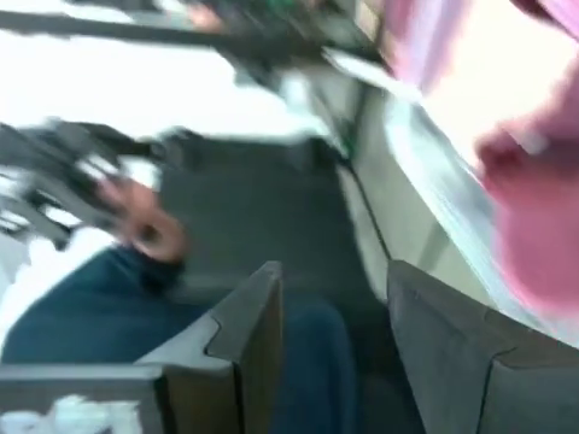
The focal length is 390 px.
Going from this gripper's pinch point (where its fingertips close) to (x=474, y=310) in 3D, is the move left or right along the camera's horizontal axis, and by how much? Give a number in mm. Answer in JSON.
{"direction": "right", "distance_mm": 21}

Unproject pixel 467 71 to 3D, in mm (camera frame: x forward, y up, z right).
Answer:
(483, 183, 224)

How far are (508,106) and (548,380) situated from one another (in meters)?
0.439

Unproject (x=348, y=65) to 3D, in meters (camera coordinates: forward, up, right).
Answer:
(0.752, 0.292, 0.114)

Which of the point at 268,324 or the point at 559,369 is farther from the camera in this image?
the point at 268,324

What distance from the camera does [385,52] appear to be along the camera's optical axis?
0.737 meters

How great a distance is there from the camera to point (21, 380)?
35 mm

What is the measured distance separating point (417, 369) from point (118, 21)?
2.612 feet

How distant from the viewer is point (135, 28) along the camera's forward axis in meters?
0.707

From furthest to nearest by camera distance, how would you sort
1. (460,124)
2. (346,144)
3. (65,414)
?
(346,144)
(460,124)
(65,414)

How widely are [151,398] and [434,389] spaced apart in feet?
0.203

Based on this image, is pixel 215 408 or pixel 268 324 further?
pixel 268 324

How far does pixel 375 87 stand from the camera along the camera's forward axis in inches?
31.99

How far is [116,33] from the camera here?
27.79 inches

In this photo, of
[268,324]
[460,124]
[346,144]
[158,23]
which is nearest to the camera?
[268,324]

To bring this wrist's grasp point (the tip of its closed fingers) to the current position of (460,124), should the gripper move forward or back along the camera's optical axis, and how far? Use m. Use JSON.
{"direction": "forward", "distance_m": 0.389}

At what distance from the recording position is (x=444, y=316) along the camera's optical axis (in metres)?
0.072

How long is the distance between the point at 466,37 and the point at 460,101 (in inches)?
3.12

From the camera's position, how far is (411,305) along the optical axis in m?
0.087

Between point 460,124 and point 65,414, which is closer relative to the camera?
point 65,414

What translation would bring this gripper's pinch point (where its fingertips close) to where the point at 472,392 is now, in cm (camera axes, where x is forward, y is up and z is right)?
(-4.5, -1.1, 1.6)

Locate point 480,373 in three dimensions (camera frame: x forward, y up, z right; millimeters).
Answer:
(61, -25, 30)

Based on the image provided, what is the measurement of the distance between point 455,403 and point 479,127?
45.9 centimetres

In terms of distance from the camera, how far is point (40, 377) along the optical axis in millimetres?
35

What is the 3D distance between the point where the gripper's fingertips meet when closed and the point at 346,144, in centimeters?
86.6

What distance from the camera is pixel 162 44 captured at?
0.726 meters

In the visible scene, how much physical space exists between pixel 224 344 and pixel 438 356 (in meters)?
0.042
